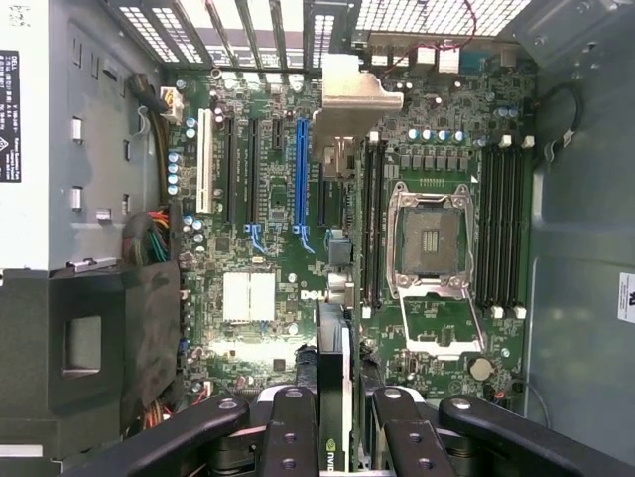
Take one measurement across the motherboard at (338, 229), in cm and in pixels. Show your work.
Real size ≈ 30.4 cm
Endpoints: (180, 229), (527, 229)
Apparent size = 527 - 180 = 347 px
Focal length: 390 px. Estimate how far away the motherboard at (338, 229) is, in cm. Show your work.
Depth = focal length · real size / apparent size = 390 · 30.4 / 347 = 34.2 cm
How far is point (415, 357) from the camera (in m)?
0.347
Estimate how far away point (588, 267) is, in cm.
27.7
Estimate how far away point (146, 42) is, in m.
0.283
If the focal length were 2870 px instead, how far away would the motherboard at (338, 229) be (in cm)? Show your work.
Depth = focal length · real size / apparent size = 2870 · 30.4 / 347 = 251.4 cm
